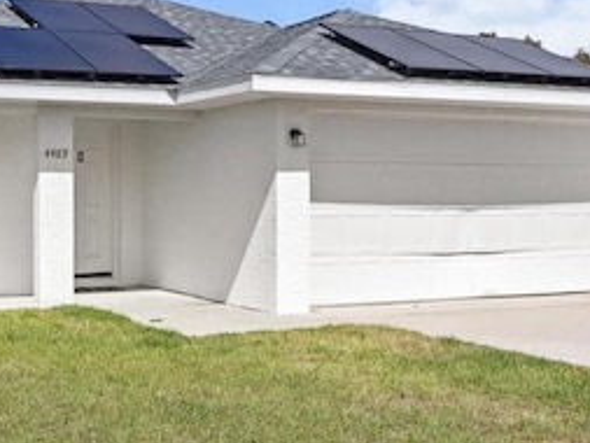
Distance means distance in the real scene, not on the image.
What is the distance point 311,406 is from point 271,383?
0.81 meters

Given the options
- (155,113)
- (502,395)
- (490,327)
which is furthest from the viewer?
(155,113)

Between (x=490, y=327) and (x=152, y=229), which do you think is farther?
(x=152, y=229)

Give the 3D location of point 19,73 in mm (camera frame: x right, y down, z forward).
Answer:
(-3350, -1803, 11148)

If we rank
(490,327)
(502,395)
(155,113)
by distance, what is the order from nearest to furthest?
1. (502,395)
2. (490,327)
3. (155,113)

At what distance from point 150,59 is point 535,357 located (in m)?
6.65

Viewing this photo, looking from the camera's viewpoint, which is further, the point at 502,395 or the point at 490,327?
the point at 490,327

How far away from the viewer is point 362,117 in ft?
40.2

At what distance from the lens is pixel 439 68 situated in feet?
39.4

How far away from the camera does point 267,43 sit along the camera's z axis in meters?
14.1

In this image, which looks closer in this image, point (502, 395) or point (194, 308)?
point (502, 395)

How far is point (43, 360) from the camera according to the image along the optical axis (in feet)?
26.1

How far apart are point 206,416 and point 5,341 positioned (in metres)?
3.53

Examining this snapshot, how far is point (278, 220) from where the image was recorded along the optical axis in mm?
11251

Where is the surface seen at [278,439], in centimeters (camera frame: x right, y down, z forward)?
(-11, 128, 563)

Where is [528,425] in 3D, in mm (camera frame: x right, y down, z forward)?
(1427, 1263, 6116)

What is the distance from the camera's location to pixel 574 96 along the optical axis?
12823 mm

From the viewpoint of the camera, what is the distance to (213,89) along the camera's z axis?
1123cm

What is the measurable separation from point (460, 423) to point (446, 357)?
7.43ft

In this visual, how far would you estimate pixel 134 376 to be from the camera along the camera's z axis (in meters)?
7.34

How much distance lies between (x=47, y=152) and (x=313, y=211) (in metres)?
3.41

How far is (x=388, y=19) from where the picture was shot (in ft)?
51.9

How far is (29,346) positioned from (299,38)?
6.32 meters
